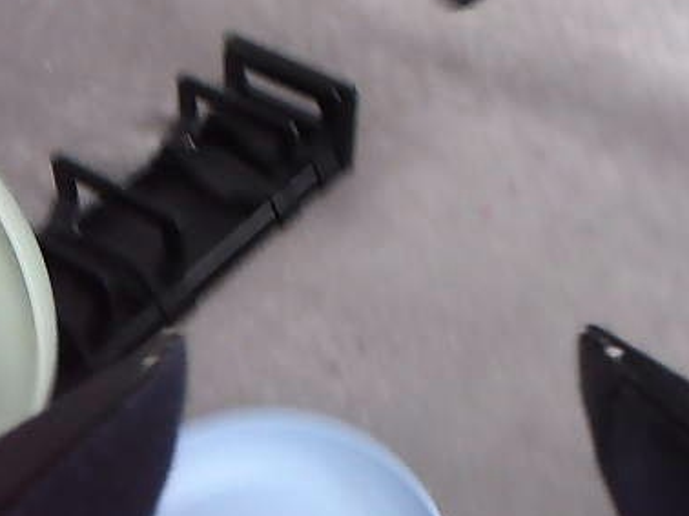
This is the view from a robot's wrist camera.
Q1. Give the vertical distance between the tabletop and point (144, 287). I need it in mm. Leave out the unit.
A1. 26

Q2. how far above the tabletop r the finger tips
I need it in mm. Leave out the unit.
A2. 318

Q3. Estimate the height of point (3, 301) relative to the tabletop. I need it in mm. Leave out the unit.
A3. 99

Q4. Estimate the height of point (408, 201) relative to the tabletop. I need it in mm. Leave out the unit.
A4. 0

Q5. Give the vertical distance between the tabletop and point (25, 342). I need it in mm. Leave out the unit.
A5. 91

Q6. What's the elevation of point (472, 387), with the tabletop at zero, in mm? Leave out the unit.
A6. 0

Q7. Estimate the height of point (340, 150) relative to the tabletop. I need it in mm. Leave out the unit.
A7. 24

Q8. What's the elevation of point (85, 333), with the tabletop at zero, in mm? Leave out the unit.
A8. 26

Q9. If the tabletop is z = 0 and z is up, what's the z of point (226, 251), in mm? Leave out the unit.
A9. 19

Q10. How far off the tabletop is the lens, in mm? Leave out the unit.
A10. 427

